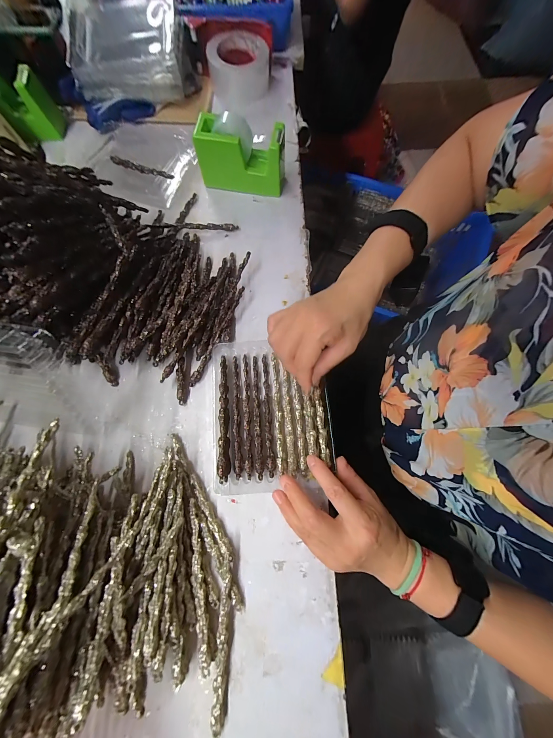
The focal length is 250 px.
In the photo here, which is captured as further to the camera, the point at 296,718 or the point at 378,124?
the point at 378,124

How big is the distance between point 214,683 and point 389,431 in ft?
1.036

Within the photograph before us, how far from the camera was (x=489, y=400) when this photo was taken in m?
0.188

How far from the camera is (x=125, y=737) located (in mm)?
224

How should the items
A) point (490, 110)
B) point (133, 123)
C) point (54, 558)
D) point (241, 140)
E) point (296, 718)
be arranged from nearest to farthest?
point (54, 558), point (296, 718), point (490, 110), point (241, 140), point (133, 123)

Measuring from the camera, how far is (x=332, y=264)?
751mm

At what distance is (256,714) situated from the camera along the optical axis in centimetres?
23.3

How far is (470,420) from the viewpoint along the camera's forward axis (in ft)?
0.646

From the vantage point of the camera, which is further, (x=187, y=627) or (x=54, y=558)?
(x=187, y=627)

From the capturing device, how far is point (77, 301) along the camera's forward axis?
0.284m

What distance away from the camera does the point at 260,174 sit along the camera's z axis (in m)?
0.398

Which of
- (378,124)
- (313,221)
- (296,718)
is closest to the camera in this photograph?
(296,718)

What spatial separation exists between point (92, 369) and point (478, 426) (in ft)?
1.409

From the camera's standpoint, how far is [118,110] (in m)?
0.450

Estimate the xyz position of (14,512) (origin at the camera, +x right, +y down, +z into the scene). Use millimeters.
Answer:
(-191, 105, 178)

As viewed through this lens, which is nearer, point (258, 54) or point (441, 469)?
point (441, 469)

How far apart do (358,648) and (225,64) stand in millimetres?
1201

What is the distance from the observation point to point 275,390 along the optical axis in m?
0.322

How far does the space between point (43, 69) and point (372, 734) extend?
4.665ft

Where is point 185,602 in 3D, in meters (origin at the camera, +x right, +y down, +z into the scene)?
(-0.094, 0.241, 0.249)

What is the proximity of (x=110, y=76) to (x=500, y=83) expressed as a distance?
263.2 cm

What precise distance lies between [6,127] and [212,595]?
0.737 m

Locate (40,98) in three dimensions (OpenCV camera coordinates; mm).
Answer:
(-395, -451, 429)
